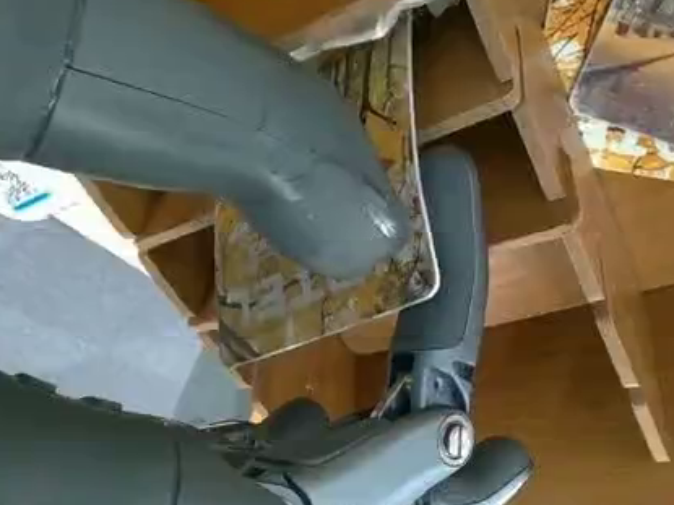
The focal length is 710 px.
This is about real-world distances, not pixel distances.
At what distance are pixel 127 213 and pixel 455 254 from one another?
0.08m

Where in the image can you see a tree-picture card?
(285, 297)

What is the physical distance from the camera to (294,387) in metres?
0.21

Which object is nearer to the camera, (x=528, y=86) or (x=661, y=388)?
(x=528, y=86)

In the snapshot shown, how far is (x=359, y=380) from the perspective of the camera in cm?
23.5

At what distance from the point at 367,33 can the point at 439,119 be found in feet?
0.07

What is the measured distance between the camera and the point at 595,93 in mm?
163

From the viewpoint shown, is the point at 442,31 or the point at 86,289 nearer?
the point at 442,31

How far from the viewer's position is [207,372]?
142.6 centimetres

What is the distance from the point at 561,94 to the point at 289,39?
64 mm

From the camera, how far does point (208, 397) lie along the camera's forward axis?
1.39 metres

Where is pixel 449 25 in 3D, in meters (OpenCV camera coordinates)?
(0.023, -0.046, 0.143)

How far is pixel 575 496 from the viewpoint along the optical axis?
0.578ft

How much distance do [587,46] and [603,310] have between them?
0.200ft

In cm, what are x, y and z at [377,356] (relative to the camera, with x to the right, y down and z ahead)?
(1.4, 3.5, 23.6)

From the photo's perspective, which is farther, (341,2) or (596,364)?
(596,364)

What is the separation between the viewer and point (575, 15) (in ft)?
0.52

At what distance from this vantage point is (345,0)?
0.417ft
